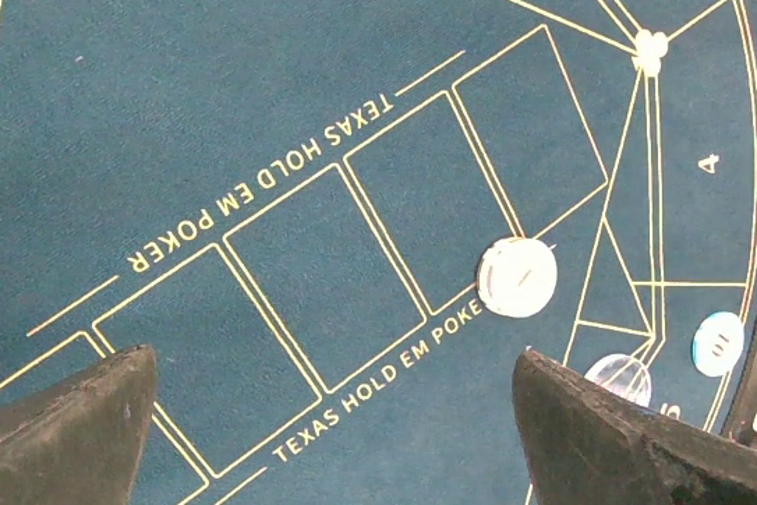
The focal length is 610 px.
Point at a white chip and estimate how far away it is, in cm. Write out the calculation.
Location: (517, 269)
Opposite edges: (517, 237), (517, 317)
Span in the image = 317 - 237 = 80 px
Physical span ≈ 4.1 cm
Depth = focal length × physical span / span in the image = 610 × 4.1 / 80 = 31.3 cm
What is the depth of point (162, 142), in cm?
23.7
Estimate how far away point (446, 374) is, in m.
0.303
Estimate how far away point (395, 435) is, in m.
0.299
